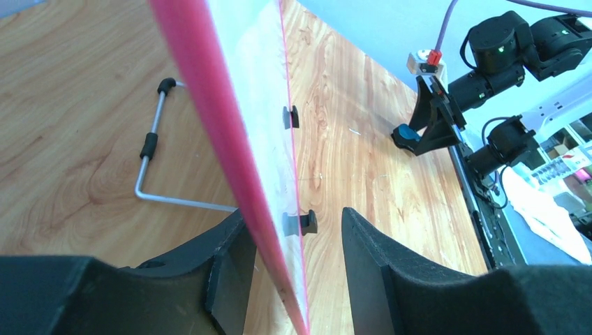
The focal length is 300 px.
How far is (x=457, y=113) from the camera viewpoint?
20.29 inches

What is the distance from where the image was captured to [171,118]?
311 millimetres

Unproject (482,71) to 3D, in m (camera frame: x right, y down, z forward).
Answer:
(0.291, -0.159, 0.479)

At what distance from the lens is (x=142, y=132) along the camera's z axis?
0.284m

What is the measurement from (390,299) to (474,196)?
707mm

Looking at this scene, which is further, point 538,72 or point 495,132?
point 495,132

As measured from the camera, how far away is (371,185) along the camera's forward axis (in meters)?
0.458

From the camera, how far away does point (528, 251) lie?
25.73 inches

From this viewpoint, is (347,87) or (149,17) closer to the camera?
(149,17)

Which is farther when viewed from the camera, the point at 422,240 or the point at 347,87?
the point at 347,87

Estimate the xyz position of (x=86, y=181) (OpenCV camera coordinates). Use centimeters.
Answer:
(-16.6, 0.9, 23.0)

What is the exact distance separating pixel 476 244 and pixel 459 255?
0.271ft

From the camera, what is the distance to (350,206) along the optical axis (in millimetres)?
400

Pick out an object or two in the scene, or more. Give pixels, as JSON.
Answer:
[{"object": "bent metal wire stand", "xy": [150, 150]}]

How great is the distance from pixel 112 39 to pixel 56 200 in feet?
0.669

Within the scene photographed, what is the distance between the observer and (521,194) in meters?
0.851

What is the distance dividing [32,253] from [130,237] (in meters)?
0.056

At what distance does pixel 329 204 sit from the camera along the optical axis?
38.1 centimetres
